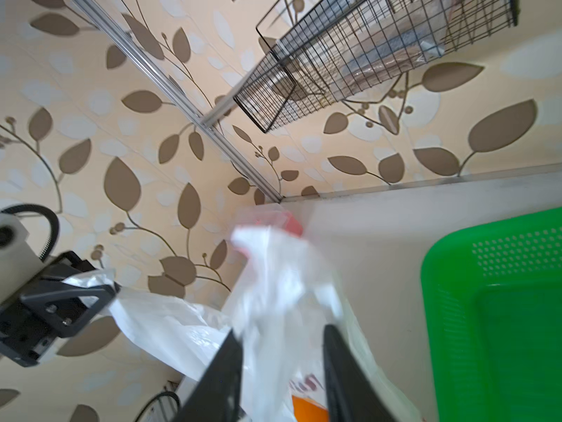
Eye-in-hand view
How far does the green basket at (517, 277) sit from the gripper fingertips? Answer in millimetres. Leave out the unit.
Answer:
421
